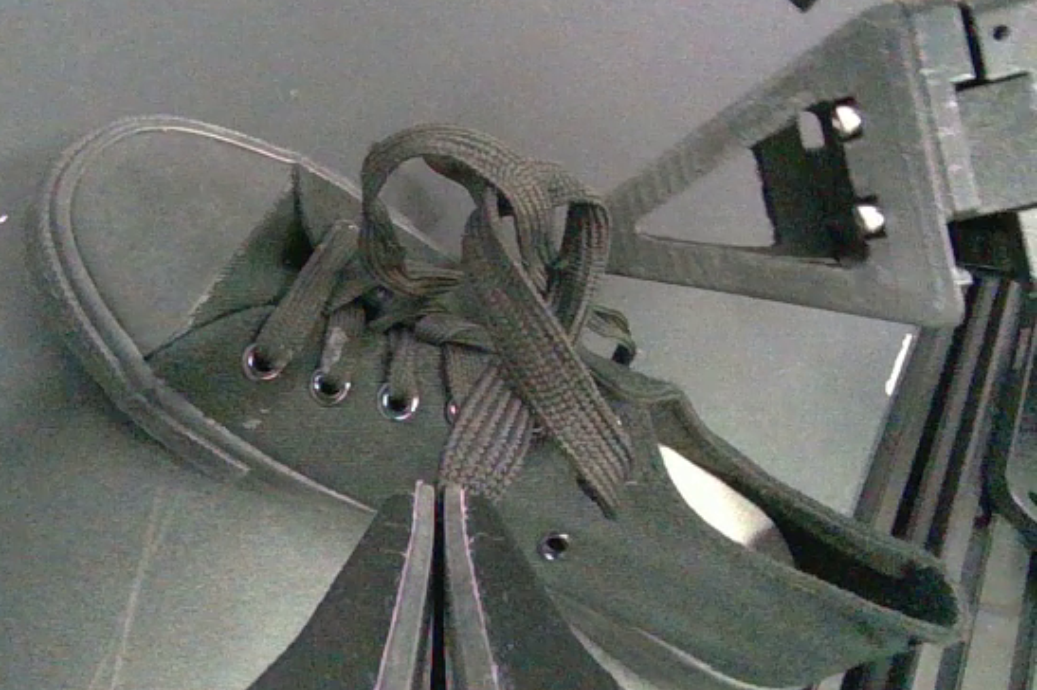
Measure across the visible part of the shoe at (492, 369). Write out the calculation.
Actual size ≈ 23.8 cm
Opposite edges: (58, 166), (952, 586)
Apparent size = sqrt((952 - 58)^2 + (586 - 166)^2) = 988 px
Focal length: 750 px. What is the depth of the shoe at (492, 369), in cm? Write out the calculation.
Depth = focal length * actual size / apparent size = 750 * 23.8 / 988 = 18.1 cm
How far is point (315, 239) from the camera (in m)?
0.188
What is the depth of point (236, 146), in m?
0.194
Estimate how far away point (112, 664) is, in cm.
16.8
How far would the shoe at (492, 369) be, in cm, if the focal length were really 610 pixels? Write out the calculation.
Depth = focal length * actual size / apparent size = 610 * 23.8 / 988 = 14.7 cm
